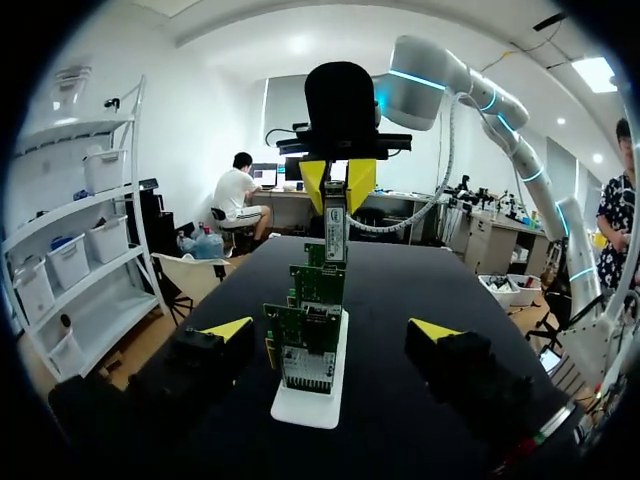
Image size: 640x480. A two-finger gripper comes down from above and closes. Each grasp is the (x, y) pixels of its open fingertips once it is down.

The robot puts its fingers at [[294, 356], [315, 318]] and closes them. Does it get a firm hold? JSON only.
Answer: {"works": true}

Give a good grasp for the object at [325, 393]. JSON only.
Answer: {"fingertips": [[257, 324], [349, 341]]}

